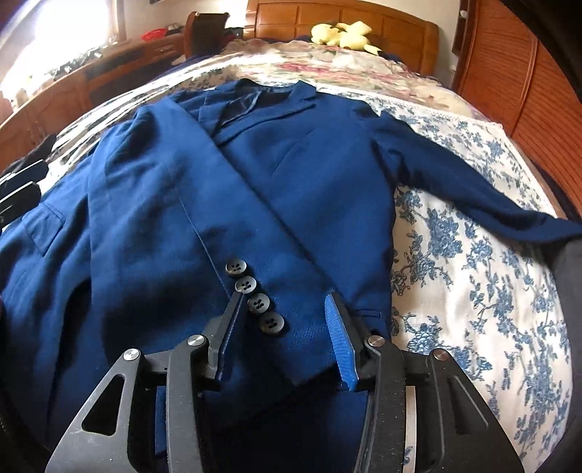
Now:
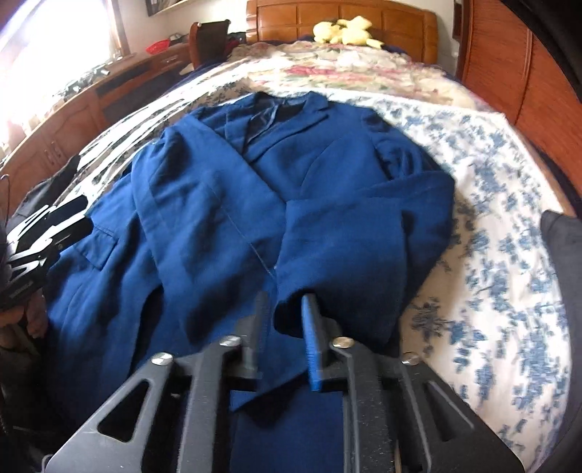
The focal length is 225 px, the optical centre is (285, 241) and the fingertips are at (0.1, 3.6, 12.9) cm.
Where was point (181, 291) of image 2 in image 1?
[106, 285]
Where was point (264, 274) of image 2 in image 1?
[210, 274]
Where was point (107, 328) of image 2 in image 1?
[41, 321]
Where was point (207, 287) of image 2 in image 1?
[135, 284]
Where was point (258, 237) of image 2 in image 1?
[210, 226]
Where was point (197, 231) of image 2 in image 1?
[138, 214]
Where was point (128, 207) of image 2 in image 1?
[83, 187]
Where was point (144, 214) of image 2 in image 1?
[93, 195]
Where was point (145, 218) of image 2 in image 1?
[93, 199]
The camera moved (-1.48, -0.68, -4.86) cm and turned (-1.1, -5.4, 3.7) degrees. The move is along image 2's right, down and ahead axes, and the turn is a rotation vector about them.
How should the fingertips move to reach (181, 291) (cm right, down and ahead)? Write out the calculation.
In image 1: (106, 285)
Lens distortion: too large to triangulate
Depth by eye ≈ 16.7 cm
Right of the camera ≈ -8.5 cm
Down from the camera ≈ 4.1 cm
Offset = (right, down, depth) - fingertips = (-8.5, 4.1, 16.7) - (0.1, 3.6, 12.9) = (-8.6, 0.5, 3.8) cm
Between the fingers? no
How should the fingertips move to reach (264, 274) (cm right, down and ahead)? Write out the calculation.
In image 1: (210, 274)
Lens distortion: too large to triangulate
Depth by eye ≈ 18.3 cm
Right of the camera = (x - centre x) * depth / focal length = (264 - 285) * 18.3 / 225 = -1.7 cm
Down from the camera = (y - centre y) * depth / focal length = (274 - 241) * 18.3 / 225 = 2.7 cm
Offset = (right, down, depth) - fingertips = (-1.7, 2.7, 18.3) - (0.1, 3.6, 12.9) = (-1.8, -0.9, 5.4) cm
Between the fingers? no
